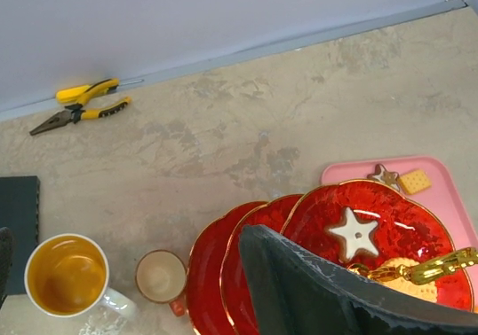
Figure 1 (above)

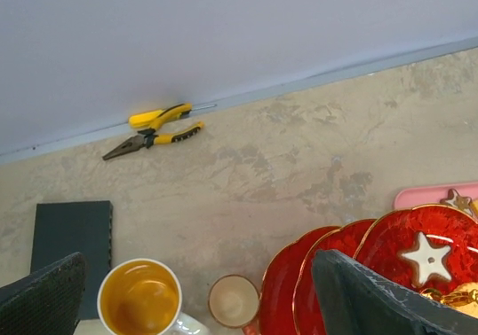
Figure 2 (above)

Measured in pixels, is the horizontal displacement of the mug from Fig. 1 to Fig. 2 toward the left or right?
right
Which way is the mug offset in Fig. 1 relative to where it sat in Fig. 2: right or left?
left
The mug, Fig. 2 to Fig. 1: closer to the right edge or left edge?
left edge
